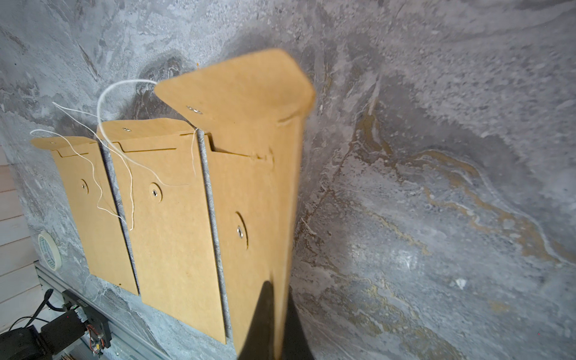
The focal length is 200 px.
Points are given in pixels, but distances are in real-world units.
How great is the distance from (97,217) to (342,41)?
432 mm

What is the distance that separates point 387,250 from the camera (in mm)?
145

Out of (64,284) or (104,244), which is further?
(64,284)

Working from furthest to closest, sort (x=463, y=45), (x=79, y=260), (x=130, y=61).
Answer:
(x=79, y=260), (x=130, y=61), (x=463, y=45)

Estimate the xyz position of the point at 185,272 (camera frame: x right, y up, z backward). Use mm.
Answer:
(-118, -115, -261)

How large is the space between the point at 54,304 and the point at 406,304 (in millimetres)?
882

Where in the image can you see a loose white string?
[132,199]

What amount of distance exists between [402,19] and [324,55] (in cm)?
4.6

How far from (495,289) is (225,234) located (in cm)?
20.7

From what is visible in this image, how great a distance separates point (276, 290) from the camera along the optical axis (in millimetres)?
83

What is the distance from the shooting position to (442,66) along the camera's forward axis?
0.11m

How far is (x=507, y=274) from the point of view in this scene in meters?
0.12

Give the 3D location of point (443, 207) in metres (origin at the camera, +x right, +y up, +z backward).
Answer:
(0.104, -0.017, -0.125)

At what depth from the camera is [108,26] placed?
0.763 ft

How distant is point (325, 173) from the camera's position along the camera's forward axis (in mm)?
154

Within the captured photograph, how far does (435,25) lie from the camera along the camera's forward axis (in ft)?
0.36

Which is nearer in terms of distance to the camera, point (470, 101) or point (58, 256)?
point (470, 101)

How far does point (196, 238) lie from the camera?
23.6 centimetres
